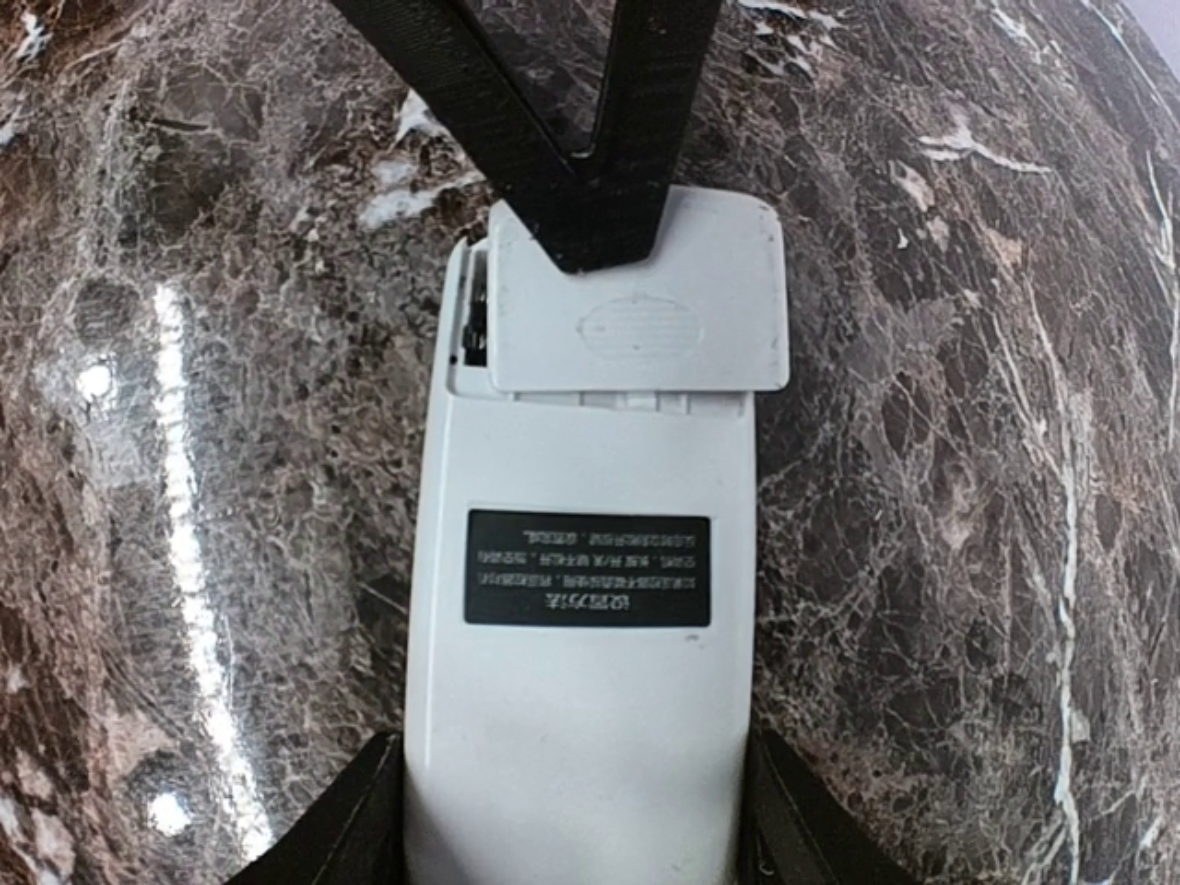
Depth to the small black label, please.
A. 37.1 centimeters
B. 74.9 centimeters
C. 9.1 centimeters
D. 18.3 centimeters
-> C
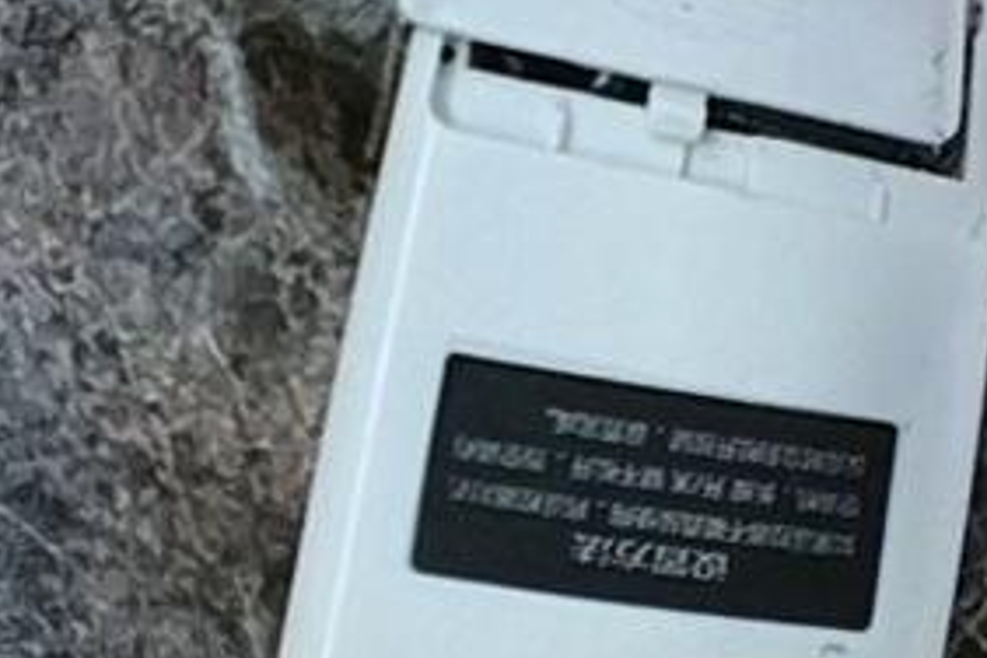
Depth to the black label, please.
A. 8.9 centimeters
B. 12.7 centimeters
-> A
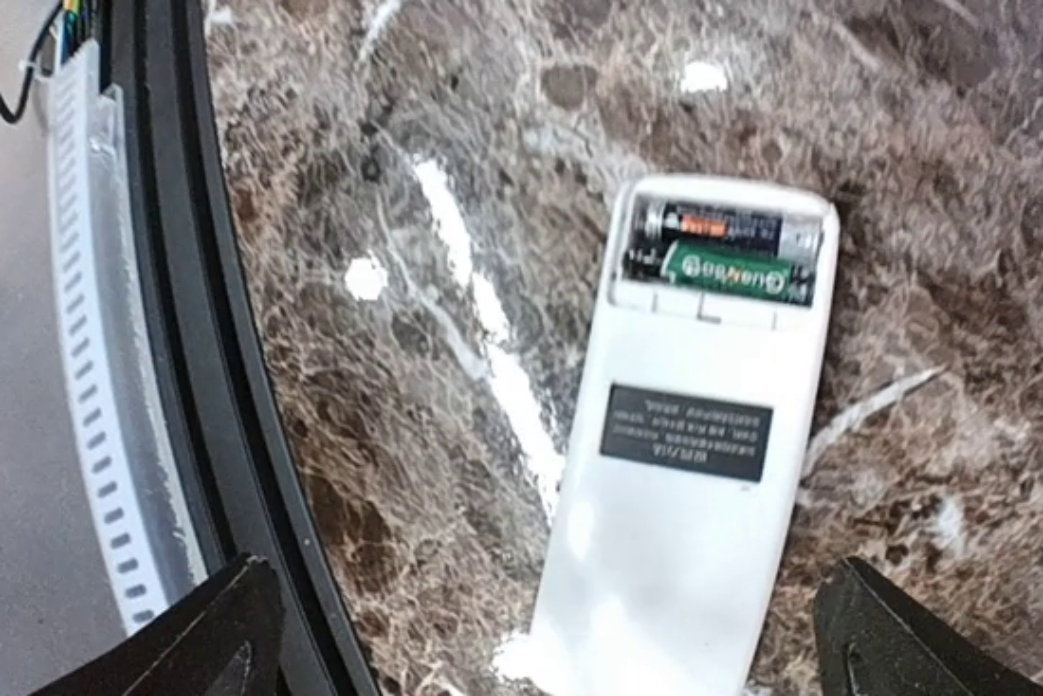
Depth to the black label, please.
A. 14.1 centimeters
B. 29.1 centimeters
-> A
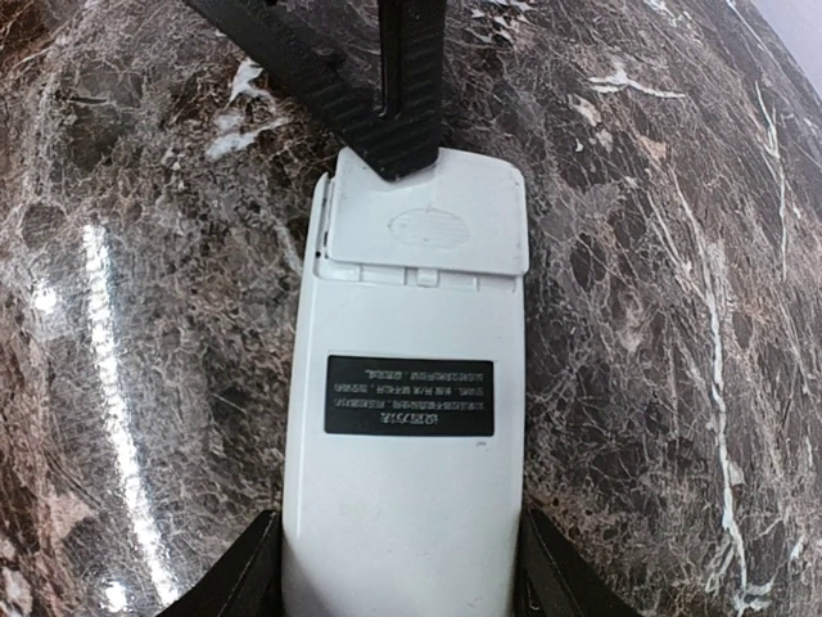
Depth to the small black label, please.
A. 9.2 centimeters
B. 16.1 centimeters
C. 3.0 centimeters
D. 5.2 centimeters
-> A
